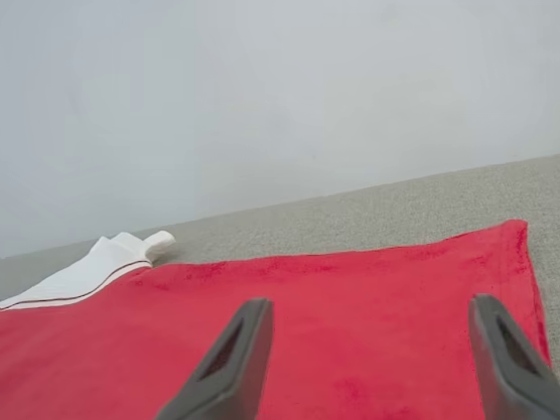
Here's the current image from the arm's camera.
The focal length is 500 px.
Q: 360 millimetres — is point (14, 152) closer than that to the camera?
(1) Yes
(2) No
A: 2
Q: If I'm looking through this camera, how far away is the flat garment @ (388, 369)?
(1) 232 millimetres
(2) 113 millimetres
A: 1
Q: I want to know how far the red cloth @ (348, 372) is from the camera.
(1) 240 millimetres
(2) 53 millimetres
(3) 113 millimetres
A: 1
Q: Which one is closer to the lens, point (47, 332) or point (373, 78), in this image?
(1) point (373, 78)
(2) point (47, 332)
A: 2
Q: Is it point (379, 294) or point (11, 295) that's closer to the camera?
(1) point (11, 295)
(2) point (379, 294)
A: 2
